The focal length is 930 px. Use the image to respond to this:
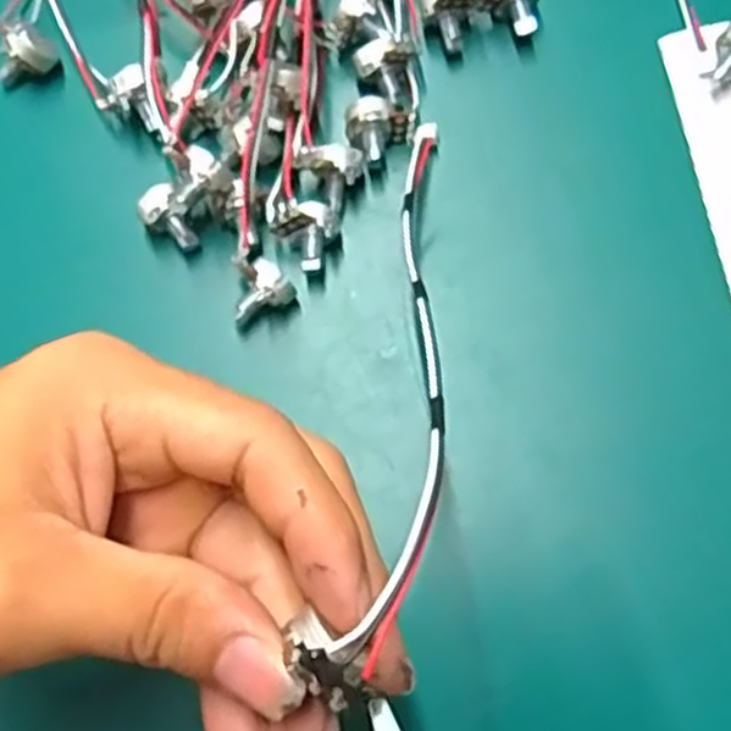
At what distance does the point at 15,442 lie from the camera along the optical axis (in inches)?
6.92

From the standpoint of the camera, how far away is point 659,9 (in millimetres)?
317

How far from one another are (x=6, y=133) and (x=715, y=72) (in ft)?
0.78

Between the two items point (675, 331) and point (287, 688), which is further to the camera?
point (675, 331)

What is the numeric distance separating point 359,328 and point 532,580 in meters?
0.09

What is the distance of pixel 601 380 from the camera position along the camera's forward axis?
286 millimetres

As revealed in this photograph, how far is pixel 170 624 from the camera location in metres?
0.17

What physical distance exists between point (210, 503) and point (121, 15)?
20.0cm

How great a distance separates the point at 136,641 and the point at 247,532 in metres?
0.04

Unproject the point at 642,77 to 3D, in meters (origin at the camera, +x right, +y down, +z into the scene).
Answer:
(0.093, -0.097, 0.313)

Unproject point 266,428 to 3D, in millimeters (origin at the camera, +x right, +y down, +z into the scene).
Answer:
(-19, 12, 181)

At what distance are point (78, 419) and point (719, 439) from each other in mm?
191

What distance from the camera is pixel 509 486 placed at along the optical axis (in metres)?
0.28

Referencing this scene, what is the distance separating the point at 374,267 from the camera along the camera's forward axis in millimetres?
302

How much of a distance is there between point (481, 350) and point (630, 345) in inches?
1.82

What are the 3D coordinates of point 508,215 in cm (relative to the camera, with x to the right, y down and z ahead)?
(4.7, -4.9, 30.4)

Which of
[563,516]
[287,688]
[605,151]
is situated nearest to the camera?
[287,688]

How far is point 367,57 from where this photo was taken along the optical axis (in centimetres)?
30.2

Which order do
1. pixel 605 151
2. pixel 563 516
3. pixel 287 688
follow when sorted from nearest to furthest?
1. pixel 287 688
2. pixel 563 516
3. pixel 605 151

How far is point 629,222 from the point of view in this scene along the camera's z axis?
29.9 cm

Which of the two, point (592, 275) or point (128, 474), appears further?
point (592, 275)

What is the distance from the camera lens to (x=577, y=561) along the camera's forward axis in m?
0.28

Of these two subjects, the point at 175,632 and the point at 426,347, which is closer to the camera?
the point at 175,632
